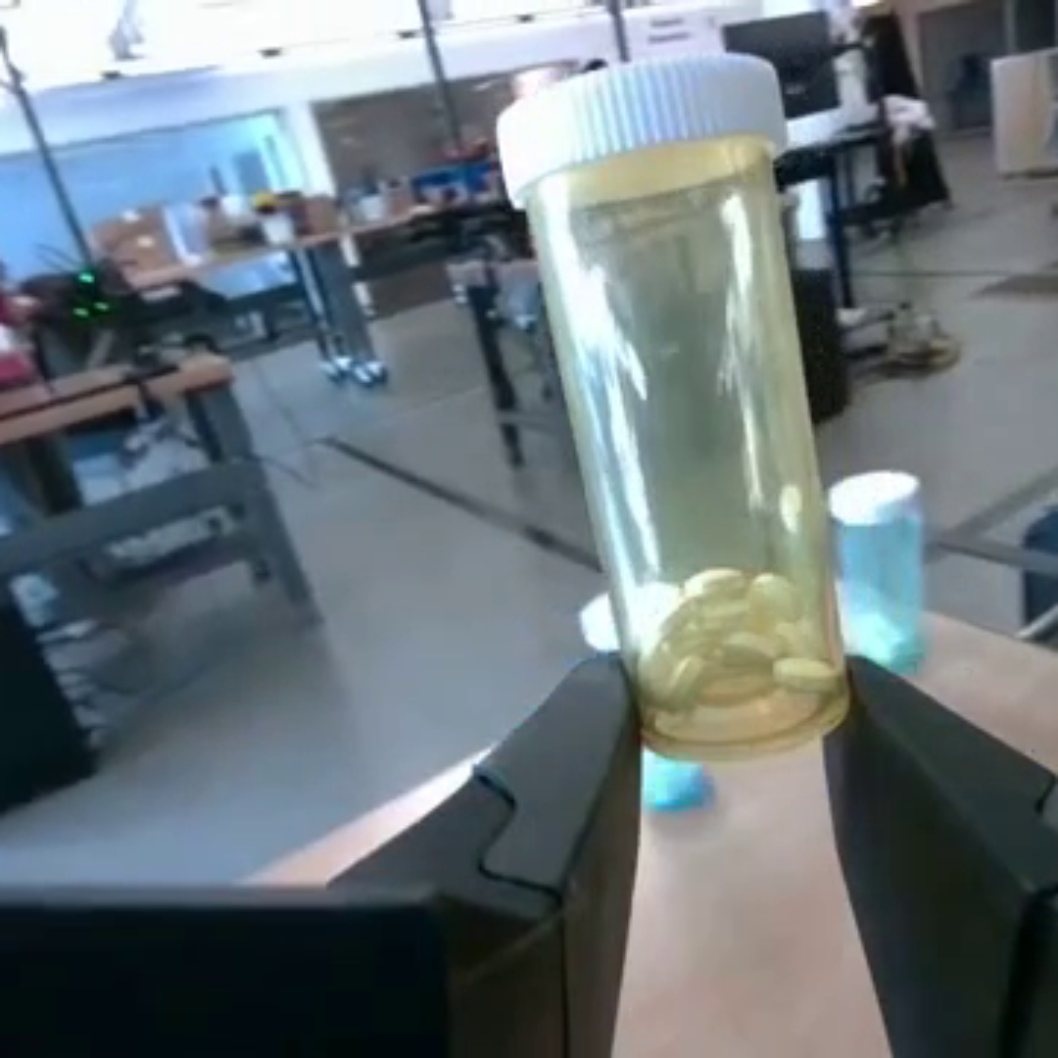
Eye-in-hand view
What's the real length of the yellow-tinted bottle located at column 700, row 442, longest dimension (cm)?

6.7

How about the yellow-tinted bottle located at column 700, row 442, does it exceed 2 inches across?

Nope

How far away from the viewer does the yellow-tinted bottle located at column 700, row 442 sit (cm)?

9.4

